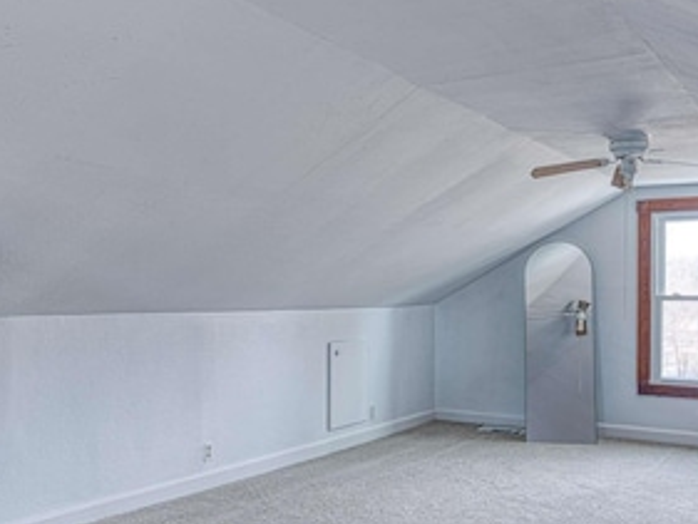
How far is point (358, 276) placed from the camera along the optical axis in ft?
17.6

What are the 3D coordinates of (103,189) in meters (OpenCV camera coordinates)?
(-0.90, -0.26, 3.08)

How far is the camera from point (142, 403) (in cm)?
438

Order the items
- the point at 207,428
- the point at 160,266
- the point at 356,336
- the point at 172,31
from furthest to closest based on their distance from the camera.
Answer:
the point at 356,336 > the point at 207,428 > the point at 160,266 > the point at 172,31

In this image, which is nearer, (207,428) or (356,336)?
(207,428)

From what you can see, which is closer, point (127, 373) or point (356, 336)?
point (127, 373)

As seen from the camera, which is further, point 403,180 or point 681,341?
point 681,341

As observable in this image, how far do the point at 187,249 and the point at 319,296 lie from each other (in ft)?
5.62

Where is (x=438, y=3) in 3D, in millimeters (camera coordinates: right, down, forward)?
(268, -763, 2449)

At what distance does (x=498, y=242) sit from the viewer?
6.17 metres

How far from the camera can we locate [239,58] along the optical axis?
2.64m

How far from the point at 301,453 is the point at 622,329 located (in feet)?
8.96

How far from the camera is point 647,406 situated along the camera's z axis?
6.26 m

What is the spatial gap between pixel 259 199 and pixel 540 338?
3.48 metres

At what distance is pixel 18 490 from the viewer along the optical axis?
12.4 ft

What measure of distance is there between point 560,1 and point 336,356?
381 centimetres

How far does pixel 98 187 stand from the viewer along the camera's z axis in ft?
10.00

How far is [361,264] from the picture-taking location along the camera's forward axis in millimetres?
5137

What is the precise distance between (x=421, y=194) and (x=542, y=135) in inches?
28.4

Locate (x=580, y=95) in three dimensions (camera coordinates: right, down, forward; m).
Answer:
(1.00, -0.71, 3.52)

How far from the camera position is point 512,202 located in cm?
536

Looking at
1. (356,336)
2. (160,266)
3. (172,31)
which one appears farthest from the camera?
(356,336)

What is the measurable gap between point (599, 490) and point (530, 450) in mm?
1174
